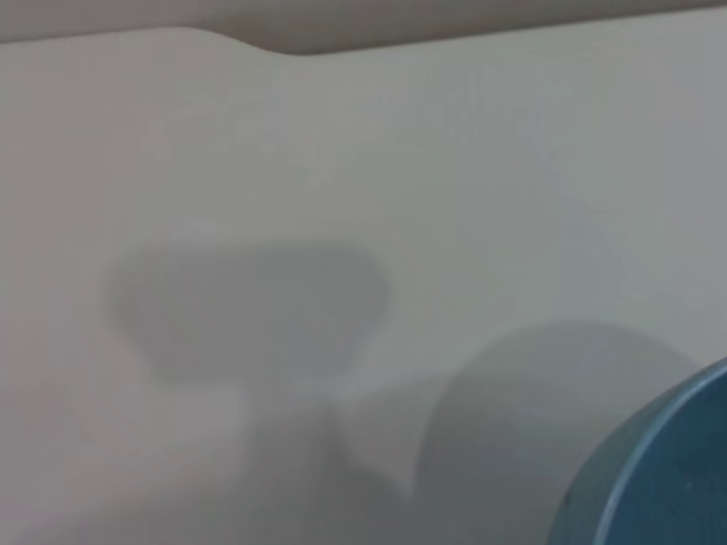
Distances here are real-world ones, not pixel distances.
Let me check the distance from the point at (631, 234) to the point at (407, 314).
roughly 112 millimetres
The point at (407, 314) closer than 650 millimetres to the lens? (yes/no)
yes
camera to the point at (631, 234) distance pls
roughly 318 millimetres
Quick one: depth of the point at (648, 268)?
roughly 312 millimetres
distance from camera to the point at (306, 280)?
roughly 280 millimetres
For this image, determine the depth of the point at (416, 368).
roughly 272 millimetres
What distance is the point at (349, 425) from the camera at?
roughly 258 millimetres
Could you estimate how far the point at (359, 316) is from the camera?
roughly 277 millimetres
